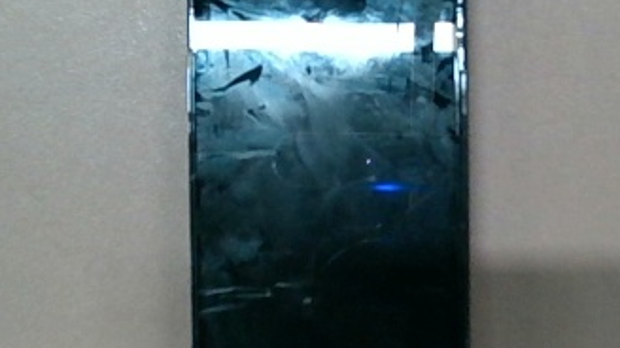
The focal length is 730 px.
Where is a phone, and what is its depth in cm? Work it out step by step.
Position in the image: (329, 207)
Endpoints: (192, 129), (466, 126)
Size in pixels = √((466 - 192)² + (129 - 126)²) = 274 px
Actual size ≈ 6.9 cm
Distance = focal length · actual size / size in pixels = 730 · 6.9 / 274 = 18.4 cm
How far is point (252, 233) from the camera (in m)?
0.185
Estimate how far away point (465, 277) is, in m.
0.183
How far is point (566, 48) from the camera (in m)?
0.195
